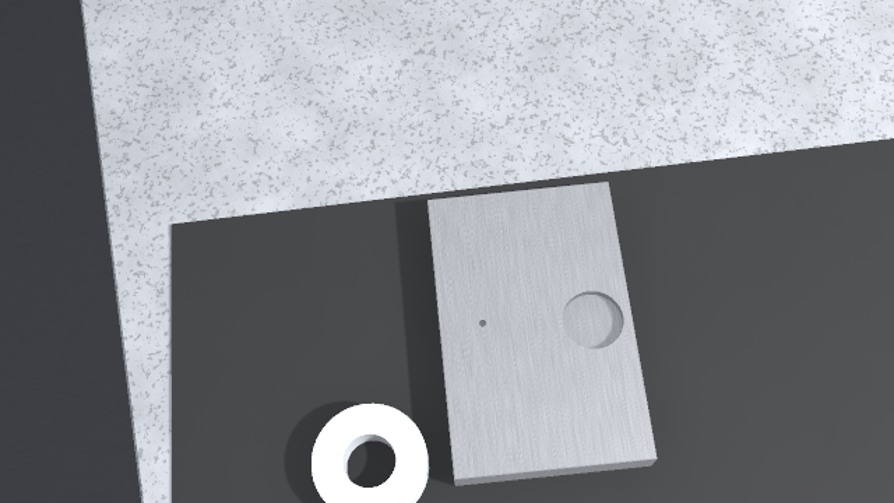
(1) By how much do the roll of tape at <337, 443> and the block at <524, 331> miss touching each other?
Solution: 1.5 cm.
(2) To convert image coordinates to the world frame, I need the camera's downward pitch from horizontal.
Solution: 67°.
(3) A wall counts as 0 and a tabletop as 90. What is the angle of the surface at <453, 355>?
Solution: 90°.
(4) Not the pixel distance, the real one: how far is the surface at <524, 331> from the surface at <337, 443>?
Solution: 13.3 cm.
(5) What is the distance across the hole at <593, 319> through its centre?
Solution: 3.8 cm.
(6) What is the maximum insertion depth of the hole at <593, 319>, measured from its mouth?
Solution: 0.6 cm.
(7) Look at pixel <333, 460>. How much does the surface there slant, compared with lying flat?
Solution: 0°.
